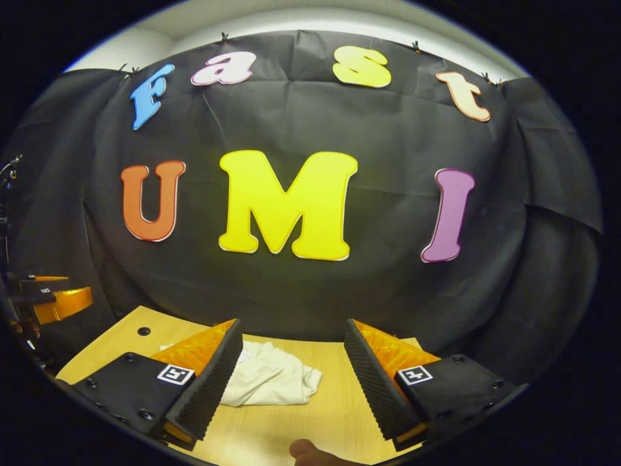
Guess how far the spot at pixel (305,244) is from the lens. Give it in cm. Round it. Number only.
57
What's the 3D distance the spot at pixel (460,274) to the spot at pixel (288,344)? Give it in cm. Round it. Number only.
67
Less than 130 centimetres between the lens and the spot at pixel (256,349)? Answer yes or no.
yes
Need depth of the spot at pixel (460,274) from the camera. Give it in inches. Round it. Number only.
23
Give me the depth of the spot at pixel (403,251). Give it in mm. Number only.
573
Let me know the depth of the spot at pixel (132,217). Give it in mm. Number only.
572
